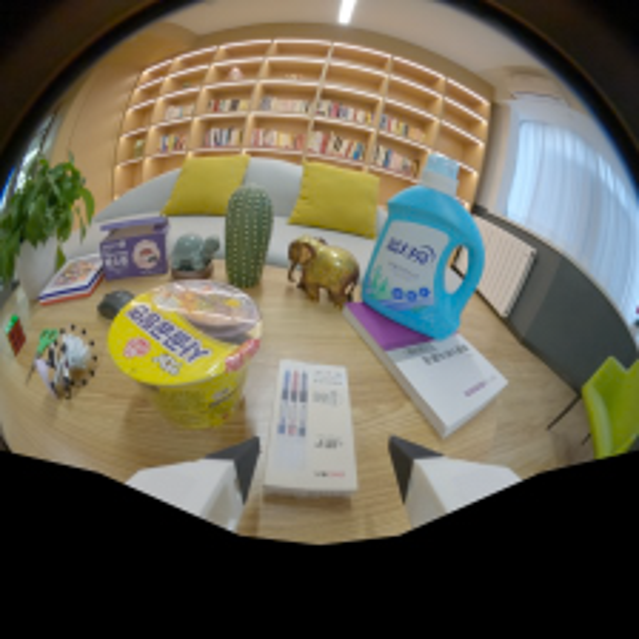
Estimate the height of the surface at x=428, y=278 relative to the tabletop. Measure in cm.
11 cm.

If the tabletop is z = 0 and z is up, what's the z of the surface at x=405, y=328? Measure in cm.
2 cm.

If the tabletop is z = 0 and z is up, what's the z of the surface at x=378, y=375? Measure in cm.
0 cm.

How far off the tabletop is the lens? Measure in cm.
22 cm.

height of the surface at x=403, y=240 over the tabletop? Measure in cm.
15 cm.

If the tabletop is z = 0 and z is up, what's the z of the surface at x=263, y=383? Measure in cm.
0 cm.

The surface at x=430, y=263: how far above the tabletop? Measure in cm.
13 cm.

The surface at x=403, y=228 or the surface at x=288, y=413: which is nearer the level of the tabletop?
The surface at x=288, y=413.

